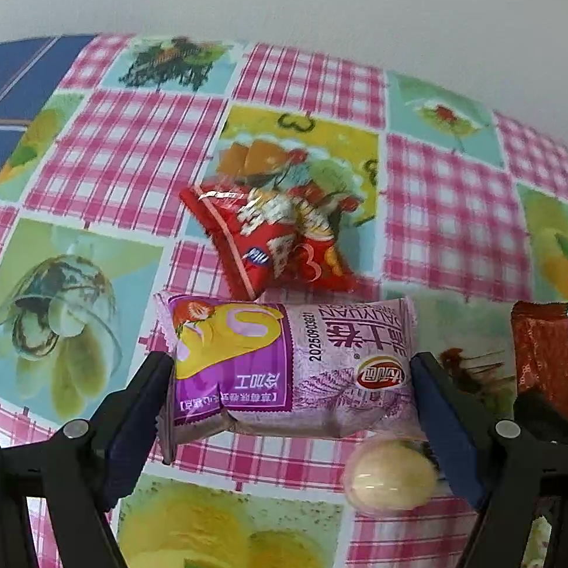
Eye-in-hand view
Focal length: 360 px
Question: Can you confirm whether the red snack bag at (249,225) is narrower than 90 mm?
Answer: Yes

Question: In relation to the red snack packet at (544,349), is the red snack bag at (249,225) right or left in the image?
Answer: Left

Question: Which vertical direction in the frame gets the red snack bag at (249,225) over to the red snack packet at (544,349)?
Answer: Down

